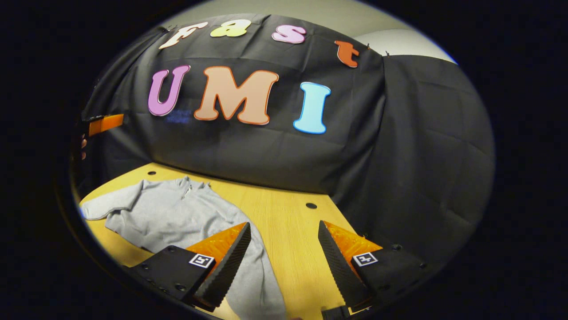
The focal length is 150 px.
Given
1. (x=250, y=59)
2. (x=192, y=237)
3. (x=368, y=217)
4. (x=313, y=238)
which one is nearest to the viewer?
(x=192, y=237)

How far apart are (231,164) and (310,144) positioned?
41.9 cm

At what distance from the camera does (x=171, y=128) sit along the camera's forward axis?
56.4 cm

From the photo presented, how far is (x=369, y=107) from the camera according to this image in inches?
28.11

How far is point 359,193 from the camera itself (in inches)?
33.00

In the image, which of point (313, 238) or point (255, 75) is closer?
point (313, 238)

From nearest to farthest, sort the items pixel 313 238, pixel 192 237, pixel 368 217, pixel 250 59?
pixel 192 237, pixel 313 238, pixel 250 59, pixel 368 217

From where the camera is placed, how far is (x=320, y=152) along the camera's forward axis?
725 mm

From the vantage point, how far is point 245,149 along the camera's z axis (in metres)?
0.669

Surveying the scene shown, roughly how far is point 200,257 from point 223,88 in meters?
0.736

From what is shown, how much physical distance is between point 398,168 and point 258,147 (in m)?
0.793

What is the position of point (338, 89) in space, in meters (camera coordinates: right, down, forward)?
(0.307, -0.479, 0.671)

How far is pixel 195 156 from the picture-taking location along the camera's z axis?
64.5 cm

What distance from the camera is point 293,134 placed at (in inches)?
27.02

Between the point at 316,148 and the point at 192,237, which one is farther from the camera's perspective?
the point at 316,148

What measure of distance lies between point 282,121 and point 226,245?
25.55 inches

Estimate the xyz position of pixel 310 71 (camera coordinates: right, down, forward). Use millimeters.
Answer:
(145, -572, 622)

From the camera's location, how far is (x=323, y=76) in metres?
0.640

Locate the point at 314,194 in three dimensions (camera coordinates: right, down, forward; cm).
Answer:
(17.1, 20.0, 77.3)

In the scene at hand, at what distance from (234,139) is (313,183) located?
19.25 inches

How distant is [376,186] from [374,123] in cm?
45.3

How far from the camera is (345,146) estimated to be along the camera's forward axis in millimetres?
744

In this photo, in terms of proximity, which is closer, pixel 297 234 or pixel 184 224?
pixel 184 224
